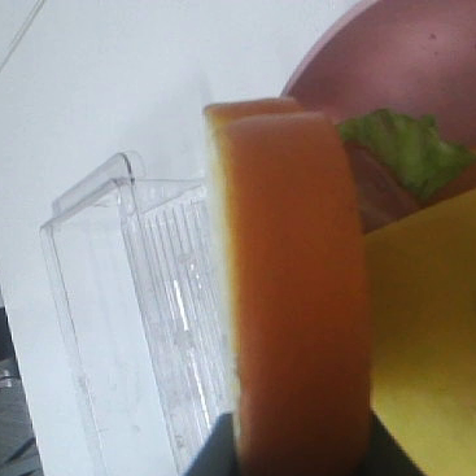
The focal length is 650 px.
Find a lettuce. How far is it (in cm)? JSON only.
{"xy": [405, 143], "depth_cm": 18.9}
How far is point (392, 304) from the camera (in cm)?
19.0
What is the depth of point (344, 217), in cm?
9.0
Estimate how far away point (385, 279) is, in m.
0.190
